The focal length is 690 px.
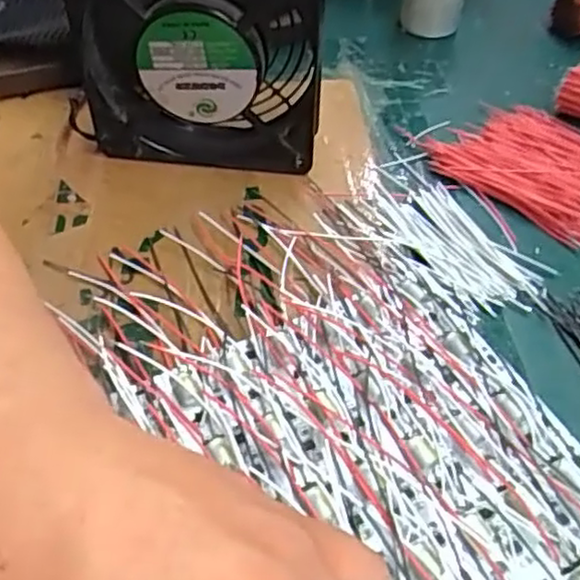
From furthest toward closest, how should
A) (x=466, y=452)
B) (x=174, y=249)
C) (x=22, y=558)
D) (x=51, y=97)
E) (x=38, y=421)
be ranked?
(x=51, y=97)
(x=174, y=249)
(x=466, y=452)
(x=38, y=421)
(x=22, y=558)

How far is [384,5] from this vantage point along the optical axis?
52.7 cm

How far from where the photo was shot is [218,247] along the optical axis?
0.346 metres

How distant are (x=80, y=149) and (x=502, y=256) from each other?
24.1 cm

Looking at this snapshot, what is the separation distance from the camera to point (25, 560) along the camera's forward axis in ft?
0.467

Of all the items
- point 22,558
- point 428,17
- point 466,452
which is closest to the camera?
point 22,558

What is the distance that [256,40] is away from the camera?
1.095ft

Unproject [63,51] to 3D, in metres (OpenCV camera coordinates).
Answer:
(-0.134, -0.141, 0.413)

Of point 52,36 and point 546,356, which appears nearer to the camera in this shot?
point 546,356

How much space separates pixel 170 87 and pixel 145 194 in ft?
0.195

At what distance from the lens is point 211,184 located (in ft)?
1.263

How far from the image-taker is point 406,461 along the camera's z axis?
0.260 meters

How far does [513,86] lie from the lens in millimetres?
452

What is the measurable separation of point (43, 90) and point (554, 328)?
331 millimetres

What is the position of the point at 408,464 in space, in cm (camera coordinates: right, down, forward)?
(4.5, 6.6, 26.0)

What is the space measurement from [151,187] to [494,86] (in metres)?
0.233

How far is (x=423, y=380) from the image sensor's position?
0.286 m

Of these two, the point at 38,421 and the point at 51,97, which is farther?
the point at 51,97

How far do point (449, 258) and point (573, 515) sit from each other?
0.443 feet

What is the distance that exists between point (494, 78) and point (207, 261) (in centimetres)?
24.5

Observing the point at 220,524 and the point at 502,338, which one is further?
the point at 502,338

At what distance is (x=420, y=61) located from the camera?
472mm

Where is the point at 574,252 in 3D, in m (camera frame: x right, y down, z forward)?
(0.144, -0.019, 0.348)
